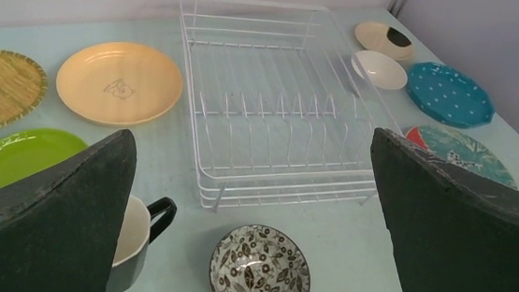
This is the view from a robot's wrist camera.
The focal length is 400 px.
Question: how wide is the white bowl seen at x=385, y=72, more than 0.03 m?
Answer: Yep.

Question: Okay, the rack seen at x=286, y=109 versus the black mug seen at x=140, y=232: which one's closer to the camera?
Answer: black mug

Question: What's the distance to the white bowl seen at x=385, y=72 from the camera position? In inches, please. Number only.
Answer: 34.0

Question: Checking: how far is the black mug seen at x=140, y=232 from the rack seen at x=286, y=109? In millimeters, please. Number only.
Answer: 397

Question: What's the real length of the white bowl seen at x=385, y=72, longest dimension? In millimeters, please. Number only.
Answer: 123

